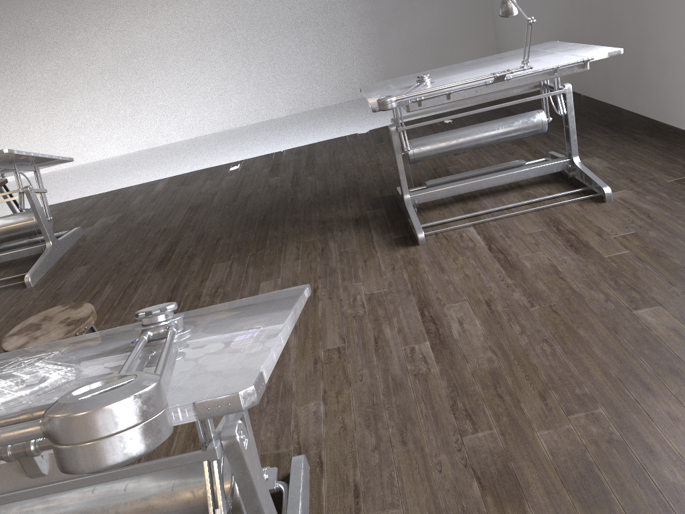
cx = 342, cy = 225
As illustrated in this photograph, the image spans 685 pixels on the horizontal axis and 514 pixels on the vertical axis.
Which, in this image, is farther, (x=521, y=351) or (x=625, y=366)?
(x=521, y=351)

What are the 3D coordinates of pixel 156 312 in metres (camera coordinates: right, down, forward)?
(-0.40, 0.18, 1.26)

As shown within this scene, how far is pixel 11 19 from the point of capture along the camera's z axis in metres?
7.42

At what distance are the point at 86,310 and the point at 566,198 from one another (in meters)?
2.55

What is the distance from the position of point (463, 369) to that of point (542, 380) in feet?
0.91

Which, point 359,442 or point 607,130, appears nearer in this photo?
point 359,442

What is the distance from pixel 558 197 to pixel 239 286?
1871 mm

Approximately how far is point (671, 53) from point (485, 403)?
3.11 meters

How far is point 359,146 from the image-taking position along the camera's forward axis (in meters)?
5.55

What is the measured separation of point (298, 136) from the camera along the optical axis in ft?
21.6

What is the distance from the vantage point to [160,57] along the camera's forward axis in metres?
7.67

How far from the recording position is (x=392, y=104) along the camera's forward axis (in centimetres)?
280

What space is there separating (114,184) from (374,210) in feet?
12.2

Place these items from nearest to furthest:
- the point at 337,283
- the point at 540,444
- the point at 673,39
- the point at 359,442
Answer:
the point at 540,444 < the point at 359,442 < the point at 337,283 < the point at 673,39

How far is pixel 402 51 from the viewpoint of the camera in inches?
307

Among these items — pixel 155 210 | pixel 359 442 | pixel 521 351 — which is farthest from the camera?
pixel 155 210

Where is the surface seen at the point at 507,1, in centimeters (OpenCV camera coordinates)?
(79, -107, 283)

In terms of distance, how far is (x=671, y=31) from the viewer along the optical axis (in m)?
3.85

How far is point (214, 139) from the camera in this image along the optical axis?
298 inches

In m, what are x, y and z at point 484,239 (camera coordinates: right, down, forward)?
(0.74, 0.07, 3.10)

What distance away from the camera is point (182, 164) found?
6.61 metres

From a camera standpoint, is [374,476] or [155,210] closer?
[374,476]

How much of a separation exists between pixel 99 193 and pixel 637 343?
5530 mm
